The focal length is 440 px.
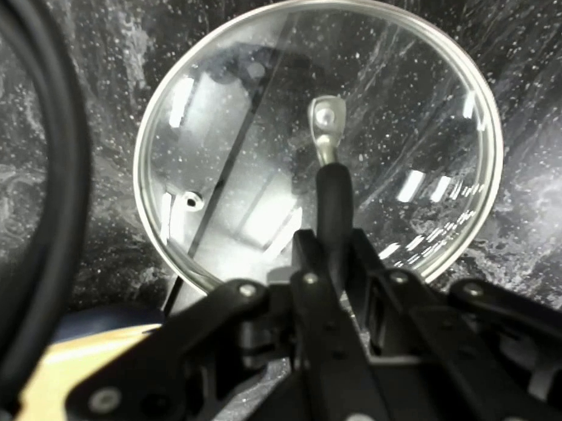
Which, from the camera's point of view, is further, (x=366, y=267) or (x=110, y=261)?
(x=110, y=261)

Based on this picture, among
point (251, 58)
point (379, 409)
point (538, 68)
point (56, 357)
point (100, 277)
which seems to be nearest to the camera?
point (379, 409)

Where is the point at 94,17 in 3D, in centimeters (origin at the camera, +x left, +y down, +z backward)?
(8.4, -8.8, -19.5)

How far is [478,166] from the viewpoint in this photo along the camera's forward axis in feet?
0.760

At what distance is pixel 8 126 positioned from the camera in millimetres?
218

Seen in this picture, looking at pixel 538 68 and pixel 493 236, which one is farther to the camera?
pixel 493 236

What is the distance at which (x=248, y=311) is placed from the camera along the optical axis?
0.112 m

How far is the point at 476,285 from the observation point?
0.126 m

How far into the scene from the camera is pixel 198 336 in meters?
0.099

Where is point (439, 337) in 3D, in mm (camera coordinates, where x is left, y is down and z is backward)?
(-33, 27, -97)

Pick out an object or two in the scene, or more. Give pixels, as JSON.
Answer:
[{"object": "glass lid", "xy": [280, 143]}]

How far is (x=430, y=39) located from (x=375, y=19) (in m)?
0.025

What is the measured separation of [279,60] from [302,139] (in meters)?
0.043

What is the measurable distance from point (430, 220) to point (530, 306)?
5.65 inches

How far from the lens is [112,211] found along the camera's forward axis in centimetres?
24.9

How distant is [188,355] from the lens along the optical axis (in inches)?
3.70

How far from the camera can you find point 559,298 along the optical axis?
0.308 meters

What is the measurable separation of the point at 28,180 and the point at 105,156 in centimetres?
4.7
